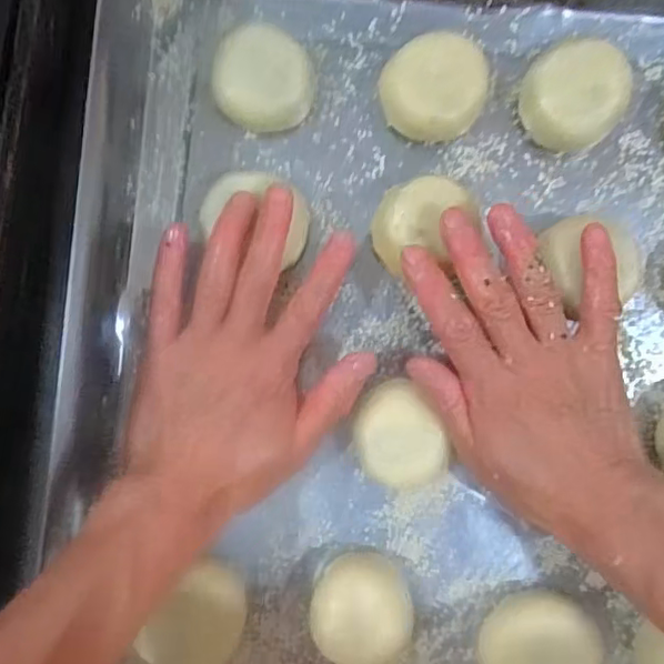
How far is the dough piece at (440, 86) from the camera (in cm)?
32.4
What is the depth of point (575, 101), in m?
0.31
